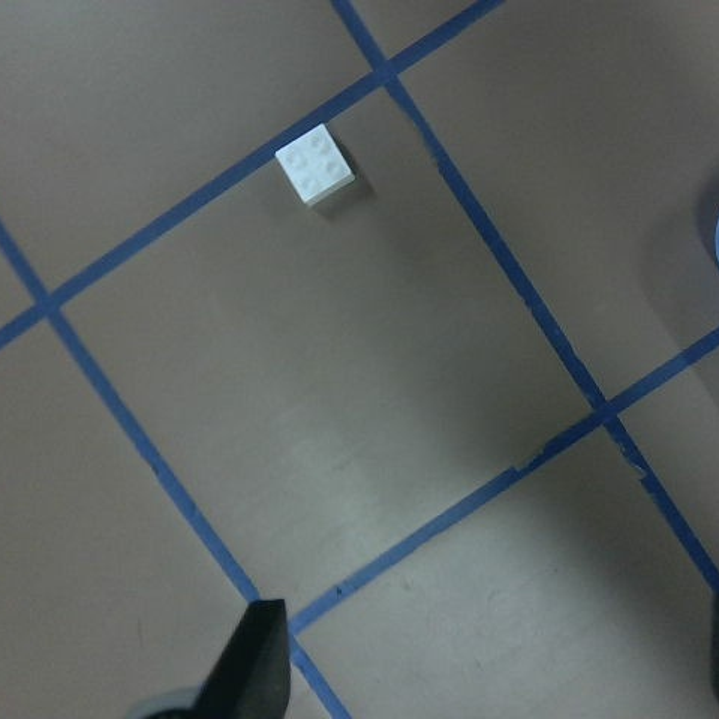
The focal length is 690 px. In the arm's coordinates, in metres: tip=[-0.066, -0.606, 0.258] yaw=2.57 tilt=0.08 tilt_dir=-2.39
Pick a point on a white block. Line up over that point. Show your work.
White block: pixel (312, 161)
Where the gripper would land: (457, 441)
Error right in the image ≈ -0.079 m
Error up in the image ≈ 0.161 m
Image right, in the arm's axes = (cos(yaw), sin(yaw)) = (cos(2.57), sin(2.57)) = (-0.841, 0.541)
Image up, in the arm's axes = (-sin(yaw), cos(yaw)) = (-0.541, -0.841)
Move = error right * image right + error up * image up = -0.079 * (-0.841, 0.541) + 0.161 * (-0.541, -0.841) = (-0.021, -0.178) m
Target = tip + move = (-0.066, -0.606) + (-0.021, -0.178) = (-0.087, -0.784) m
Distance to move = sqrt((-0.021)^2 + (-0.178)^2) = 0.179 m
Lined up before moving (within 0.02 m)? 0.179 >= 0.02, so no
